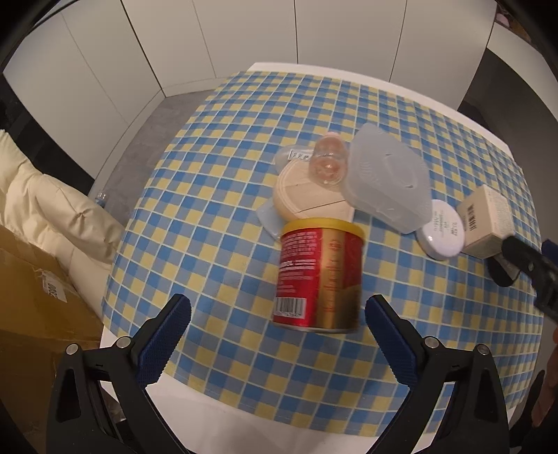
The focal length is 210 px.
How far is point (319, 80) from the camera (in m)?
0.26
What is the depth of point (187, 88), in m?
1.02
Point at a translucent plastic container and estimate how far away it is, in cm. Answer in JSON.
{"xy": [386, 182], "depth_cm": 14.3}
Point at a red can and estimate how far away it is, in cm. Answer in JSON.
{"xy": [320, 262], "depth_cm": 11.1}
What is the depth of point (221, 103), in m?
0.25
